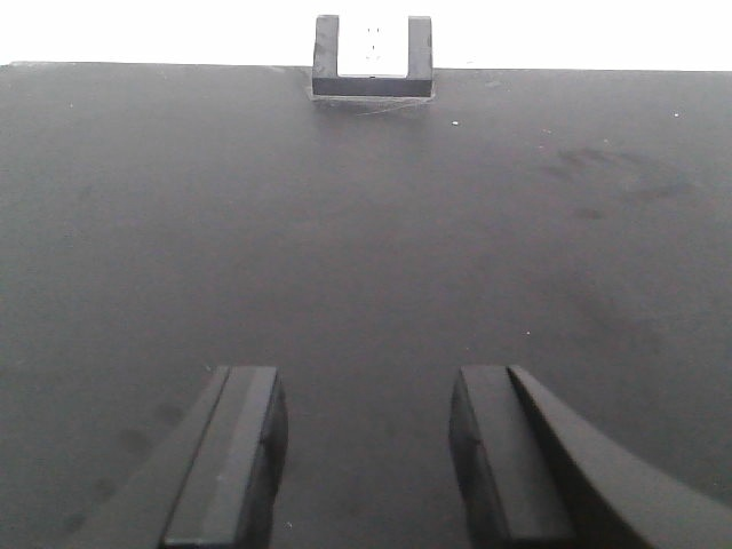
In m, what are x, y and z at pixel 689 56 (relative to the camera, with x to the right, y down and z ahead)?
(0.425, -0.264, 0.748)

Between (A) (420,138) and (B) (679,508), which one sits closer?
(B) (679,508)

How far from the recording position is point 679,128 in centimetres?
63.9

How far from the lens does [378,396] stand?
0.37 meters

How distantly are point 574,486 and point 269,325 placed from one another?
35.0 cm

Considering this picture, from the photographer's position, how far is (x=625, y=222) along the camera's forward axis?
507 mm

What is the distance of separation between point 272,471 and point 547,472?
46mm

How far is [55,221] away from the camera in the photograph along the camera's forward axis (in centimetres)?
50.8

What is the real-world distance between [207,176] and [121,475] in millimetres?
314

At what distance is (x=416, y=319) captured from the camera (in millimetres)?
418

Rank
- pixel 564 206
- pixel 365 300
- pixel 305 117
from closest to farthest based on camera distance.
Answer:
pixel 365 300 → pixel 564 206 → pixel 305 117

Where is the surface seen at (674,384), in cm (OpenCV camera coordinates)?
(20.2, 8.4, 37.4)

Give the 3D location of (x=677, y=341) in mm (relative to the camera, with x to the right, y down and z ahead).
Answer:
(220, 60, 403)

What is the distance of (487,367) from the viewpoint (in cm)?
11.1

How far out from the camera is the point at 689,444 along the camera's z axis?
1.121 ft

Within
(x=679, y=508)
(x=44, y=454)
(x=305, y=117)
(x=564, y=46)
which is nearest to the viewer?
(x=679, y=508)

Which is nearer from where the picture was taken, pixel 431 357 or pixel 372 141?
pixel 431 357

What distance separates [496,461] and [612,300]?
384 millimetres

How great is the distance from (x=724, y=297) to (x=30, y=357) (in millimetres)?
506

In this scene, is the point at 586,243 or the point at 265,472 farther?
the point at 586,243

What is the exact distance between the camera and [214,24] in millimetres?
739

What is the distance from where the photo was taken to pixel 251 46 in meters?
0.76

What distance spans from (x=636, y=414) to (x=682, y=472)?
0.04m
